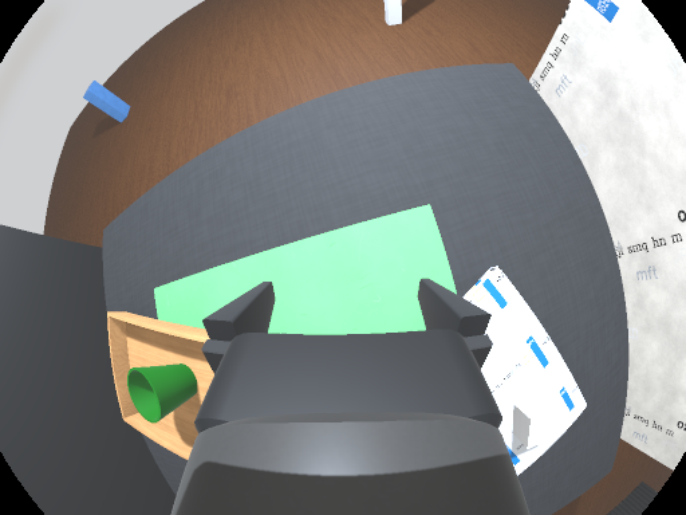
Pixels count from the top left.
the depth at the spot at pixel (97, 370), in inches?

11

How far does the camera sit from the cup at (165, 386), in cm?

19

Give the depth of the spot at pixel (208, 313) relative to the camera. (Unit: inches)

10

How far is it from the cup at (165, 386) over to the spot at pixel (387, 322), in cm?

25

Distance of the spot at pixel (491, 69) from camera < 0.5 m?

yes

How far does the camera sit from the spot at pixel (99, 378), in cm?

29

